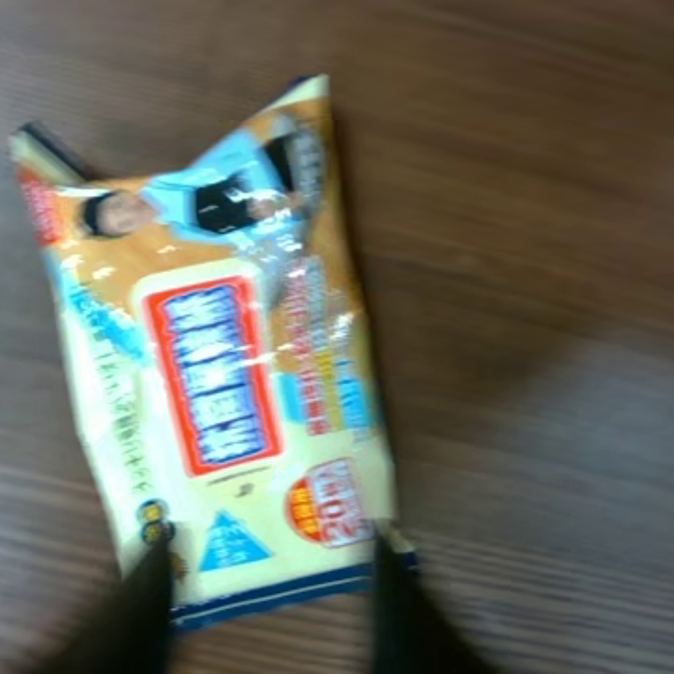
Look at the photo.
Where is the packet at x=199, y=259 left-right relative to the gripper fingers, and how far in metres?
left 0.028
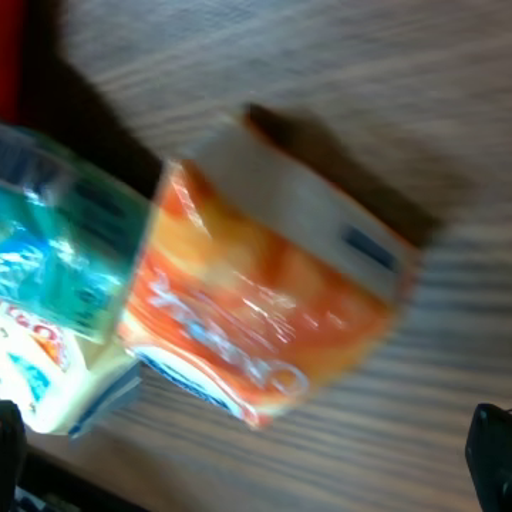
Where is the packet at x=270, y=289 left-right relative to the gripper fingers, and how far in metres?
right 0.005
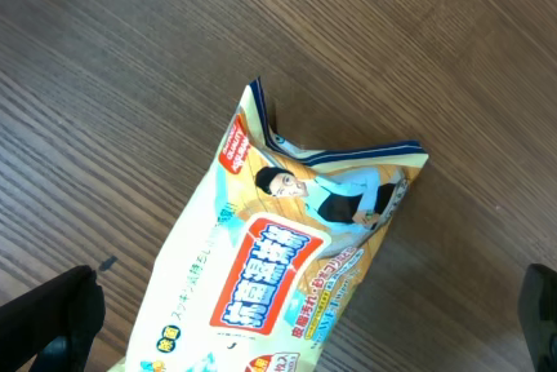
Where is the packet left-right relative to the gripper fingers, and how far in metres?
left 0.022
